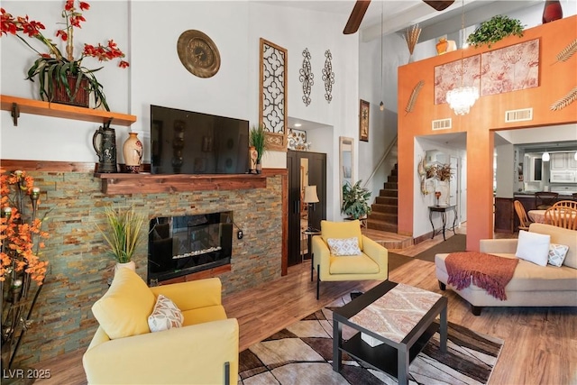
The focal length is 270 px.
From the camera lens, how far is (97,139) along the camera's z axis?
237cm

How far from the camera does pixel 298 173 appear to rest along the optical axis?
4582 millimetres

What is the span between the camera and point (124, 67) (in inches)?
99.5

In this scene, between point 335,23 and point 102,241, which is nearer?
point 102,241

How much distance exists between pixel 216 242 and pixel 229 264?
0.33 meters

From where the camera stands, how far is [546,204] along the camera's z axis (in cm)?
674

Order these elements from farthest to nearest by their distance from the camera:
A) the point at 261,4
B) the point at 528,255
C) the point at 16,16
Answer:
1. the point at 261,4
2. the point at 528,255
3. the point at 16,16

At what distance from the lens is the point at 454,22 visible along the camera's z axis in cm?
659

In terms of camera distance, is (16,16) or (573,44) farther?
(573,44)

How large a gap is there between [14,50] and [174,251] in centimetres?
208

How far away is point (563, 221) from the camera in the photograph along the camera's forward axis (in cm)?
439

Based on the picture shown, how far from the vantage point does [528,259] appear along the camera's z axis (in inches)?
122

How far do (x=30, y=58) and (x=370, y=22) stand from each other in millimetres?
6106

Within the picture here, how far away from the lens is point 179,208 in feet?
9.67

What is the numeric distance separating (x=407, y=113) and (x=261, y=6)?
3658 millimetres

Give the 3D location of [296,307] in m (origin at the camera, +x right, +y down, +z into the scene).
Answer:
(0.09, 1.29, 3.05)

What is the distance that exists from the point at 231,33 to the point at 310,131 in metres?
2.29

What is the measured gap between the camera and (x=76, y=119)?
7.55 ft

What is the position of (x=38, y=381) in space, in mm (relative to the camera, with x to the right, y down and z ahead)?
(-1821, 1378, 1993)

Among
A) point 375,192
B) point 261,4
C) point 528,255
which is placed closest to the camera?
point 528,255

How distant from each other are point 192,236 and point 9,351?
1589mm

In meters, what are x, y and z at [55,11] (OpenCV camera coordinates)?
(-1.88, -1.46, 2.21)
